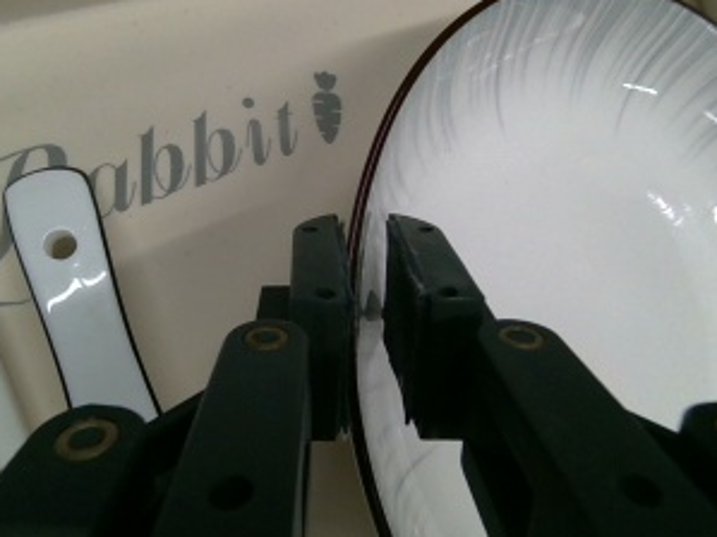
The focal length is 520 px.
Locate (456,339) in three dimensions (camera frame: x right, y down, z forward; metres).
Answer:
(0.015, 0.011, 0.079)

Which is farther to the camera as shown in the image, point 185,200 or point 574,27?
point 574,27

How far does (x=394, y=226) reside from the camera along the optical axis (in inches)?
3.98

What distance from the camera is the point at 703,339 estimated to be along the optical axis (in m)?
0.172

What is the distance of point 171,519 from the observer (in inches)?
1.86

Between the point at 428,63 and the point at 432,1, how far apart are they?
1.91 inches

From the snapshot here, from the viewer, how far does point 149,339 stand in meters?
0.114

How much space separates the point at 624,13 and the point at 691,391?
11.4 centimetres

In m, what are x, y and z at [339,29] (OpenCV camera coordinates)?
(-0.006, -0.067, 0.144)

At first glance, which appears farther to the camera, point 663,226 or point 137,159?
point 663,226

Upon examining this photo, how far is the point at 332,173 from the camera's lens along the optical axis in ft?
0.449

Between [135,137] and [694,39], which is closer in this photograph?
[135,137]

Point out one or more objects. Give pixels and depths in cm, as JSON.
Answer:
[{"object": "white spoon", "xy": [77, 298], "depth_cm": 10.9}, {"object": "tray", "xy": [181, 70], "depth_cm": 12.5}, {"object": "plate", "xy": [598, 214], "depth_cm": 16.3}]

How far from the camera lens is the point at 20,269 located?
10.6cm

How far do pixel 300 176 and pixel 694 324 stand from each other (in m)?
0.134

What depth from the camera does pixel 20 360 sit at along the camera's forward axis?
0.104 metres

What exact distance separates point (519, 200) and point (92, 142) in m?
0.112

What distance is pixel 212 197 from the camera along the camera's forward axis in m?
0.124
